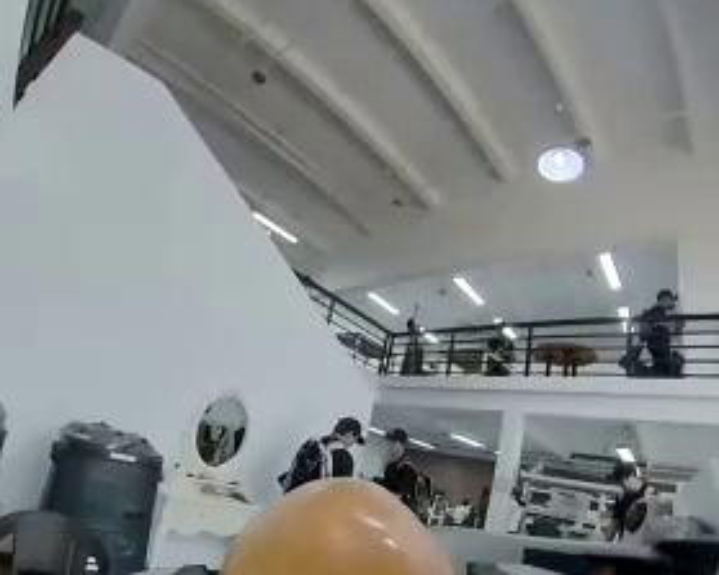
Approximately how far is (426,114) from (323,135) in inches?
66.30

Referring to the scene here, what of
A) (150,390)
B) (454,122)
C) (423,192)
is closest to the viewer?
(150,390)

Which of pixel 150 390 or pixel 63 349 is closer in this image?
pixel 63 349

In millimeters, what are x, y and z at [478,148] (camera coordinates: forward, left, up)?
(6186, -1859, 2245)

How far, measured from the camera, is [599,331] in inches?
216.37

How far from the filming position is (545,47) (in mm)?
4274

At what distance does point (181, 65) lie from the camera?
5.408 metres

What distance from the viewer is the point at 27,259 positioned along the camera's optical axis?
1.935 m

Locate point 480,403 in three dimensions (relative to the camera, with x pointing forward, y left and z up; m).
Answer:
(5.158, -1.716, -1.568)

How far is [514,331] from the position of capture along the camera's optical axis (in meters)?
6.289

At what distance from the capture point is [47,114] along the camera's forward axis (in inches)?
84.00

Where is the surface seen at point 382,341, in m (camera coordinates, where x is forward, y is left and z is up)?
(7.327, -0.445, -1.010)

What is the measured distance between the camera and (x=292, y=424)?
3.202m

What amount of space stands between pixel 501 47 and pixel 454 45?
1.878 feet

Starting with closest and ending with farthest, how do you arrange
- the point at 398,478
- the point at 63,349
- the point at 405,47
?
the point at 63,349, the point at 398,478, the point at 405,47

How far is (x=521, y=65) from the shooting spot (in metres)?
4.792

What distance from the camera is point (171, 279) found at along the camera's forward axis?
8.589ft

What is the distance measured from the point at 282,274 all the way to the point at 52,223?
182.3cm

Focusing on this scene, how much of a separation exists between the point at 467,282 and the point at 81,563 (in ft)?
25.478

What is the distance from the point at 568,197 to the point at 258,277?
16.502ft

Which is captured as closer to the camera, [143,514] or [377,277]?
[143,514]

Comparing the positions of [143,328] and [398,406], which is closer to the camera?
[143,328]

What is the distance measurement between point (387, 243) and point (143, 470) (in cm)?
680.9
